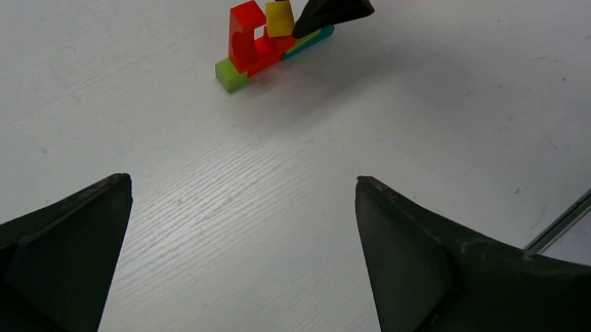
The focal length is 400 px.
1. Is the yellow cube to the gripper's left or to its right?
right
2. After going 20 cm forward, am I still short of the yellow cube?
yes
